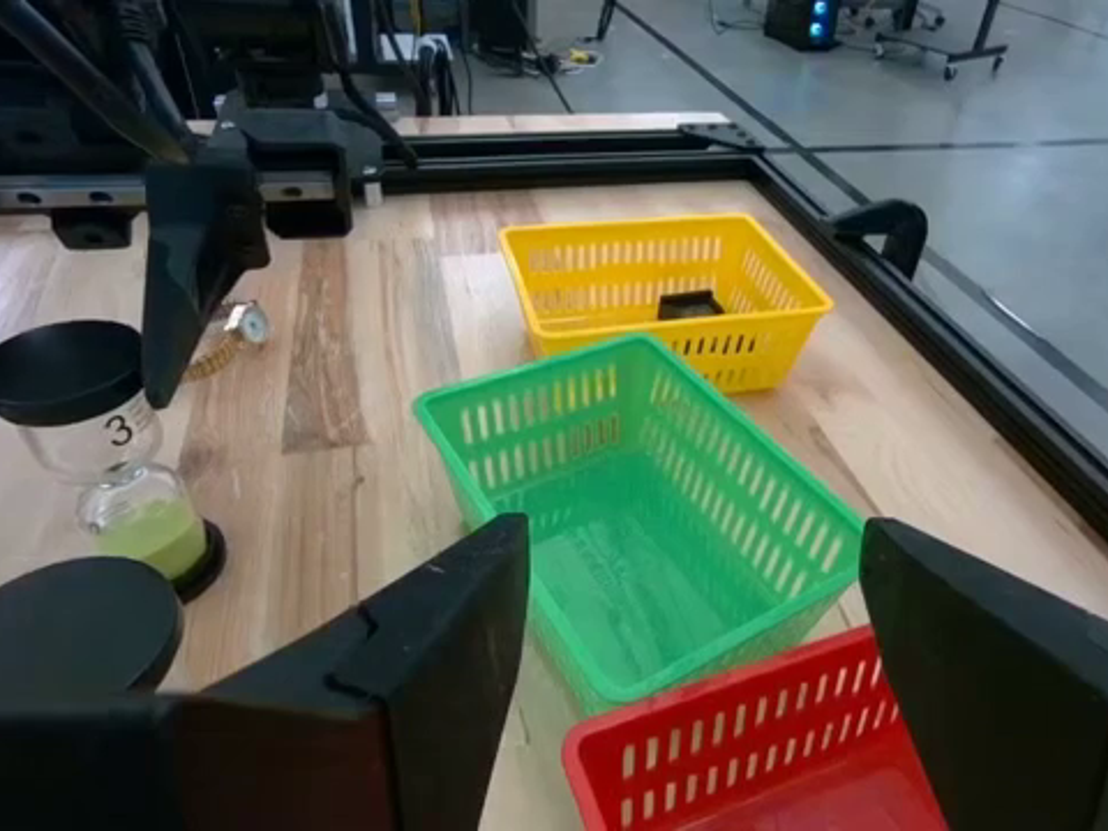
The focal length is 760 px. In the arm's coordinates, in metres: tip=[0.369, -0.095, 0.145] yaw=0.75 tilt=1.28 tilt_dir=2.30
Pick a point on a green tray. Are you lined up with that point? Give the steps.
Green tray: pixel (649, 520)
Going straight down, the gripper lands: below the picture
Offset right in the picture ≈ 0.011 m
Offset up in the picture ≈ 0.162 m
Picture right, in the arm's axes = (cos(yaw), sin(yaw)) = (cos(0.75), sin(0.75)) = (0.732, 0.682)
Picture up, in the arm's axes = (-sin(yaw), cos(yaw)) = (-0.682, 0.732)
Move = offset right × picture right + offset up × picture up = 0.011 × (0.732, 0.682) + 0.162 × (-0.682, 0.732) = (-0.102, 0.126) m
Target = tip + move = (0.369, -0.095) + (-0.102, 0.126) = (0.267, 0.031) m
Length of the move = √((-0.102)² + 0.126²) = 0.162 m
Lined up (within 0.02 m)? 0.162 ≥ 0.02, so no
